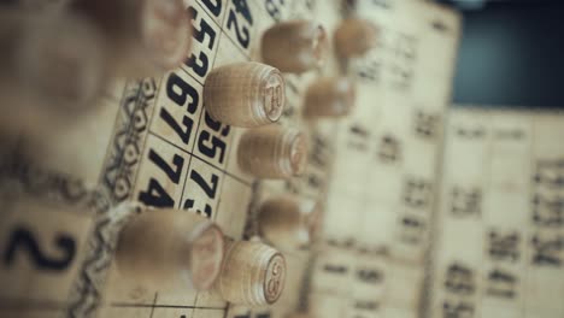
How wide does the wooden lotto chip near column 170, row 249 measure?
0.018 m
